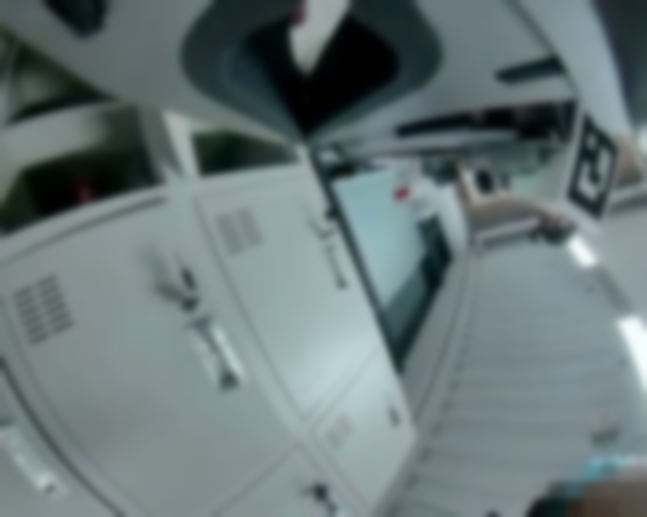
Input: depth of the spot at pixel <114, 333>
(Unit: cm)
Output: 17.9 cm.
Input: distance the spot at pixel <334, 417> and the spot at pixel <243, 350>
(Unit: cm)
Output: 25.6 cm.
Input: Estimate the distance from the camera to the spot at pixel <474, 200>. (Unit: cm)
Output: 372.0 cm.
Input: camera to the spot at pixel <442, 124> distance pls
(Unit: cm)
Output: 9.9 cm.
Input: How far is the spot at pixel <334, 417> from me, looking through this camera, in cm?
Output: 38.9 cm.
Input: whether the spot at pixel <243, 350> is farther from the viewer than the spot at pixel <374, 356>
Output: No.
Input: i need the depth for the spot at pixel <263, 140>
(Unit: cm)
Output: 49.6 cm.
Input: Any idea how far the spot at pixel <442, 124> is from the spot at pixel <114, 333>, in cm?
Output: 35.3 cm.
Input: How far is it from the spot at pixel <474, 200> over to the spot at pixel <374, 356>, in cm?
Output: 449.1 cm.
